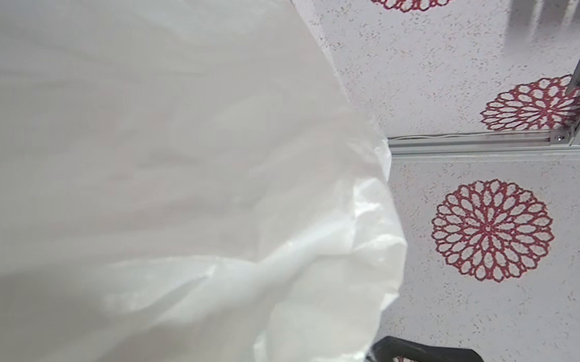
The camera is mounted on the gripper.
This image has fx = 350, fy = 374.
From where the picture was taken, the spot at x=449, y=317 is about 77 centimetres away.
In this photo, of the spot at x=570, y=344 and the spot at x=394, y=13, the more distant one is the spot at x=570, y=344.
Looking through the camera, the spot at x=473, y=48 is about 63 centimetres away.
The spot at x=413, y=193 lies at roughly 89 centimetres from the camera.
